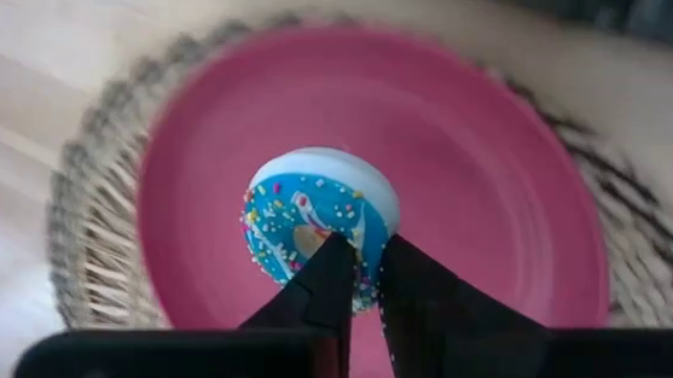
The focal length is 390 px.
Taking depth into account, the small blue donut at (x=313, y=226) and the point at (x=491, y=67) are 9.6 cm apart.
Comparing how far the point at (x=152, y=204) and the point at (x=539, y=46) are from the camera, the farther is the point at (x=152, y=204).
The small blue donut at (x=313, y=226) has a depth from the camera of 10.4 cm.
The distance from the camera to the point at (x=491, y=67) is 14.8 cm.
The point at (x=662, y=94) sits 13.5 cm from the camera.
